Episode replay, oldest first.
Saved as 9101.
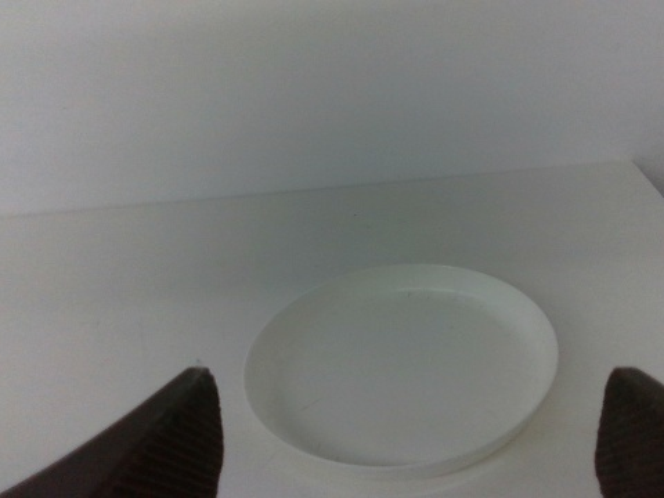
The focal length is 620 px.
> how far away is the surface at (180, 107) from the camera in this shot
62.8cm.
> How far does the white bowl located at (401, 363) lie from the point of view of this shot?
38.0cm.
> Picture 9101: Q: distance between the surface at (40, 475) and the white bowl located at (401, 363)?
31.0cm.
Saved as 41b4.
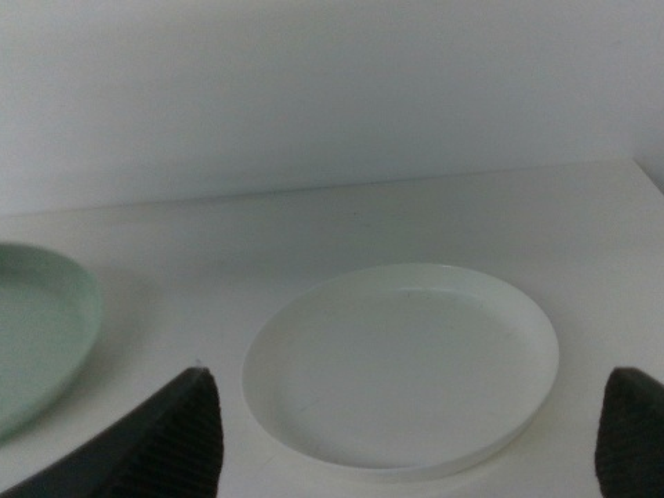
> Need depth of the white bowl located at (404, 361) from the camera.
37.7cm.
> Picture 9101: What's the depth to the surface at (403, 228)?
54.5cm.
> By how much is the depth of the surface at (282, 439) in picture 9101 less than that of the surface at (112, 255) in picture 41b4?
24.4cm.
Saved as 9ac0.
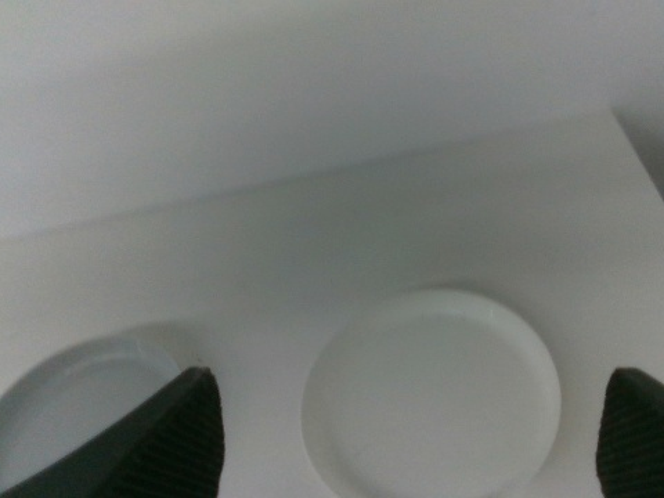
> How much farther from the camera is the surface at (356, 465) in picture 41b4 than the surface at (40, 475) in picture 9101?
23.2cm.
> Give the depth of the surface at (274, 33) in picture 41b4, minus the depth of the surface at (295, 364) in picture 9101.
18.9cm.
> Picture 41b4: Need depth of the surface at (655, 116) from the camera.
57.8cm.
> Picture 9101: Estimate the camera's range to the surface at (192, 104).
62.5cm.
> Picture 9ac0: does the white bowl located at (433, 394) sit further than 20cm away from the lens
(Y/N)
Y.
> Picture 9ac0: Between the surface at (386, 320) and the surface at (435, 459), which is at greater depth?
The surface at (386, 320).
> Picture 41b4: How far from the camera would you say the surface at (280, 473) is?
32.4cm.
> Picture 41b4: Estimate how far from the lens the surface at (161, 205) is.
65.2cm.
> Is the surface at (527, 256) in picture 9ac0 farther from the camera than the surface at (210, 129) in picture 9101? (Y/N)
N.
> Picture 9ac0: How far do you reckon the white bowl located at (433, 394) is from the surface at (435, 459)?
4.8cm.
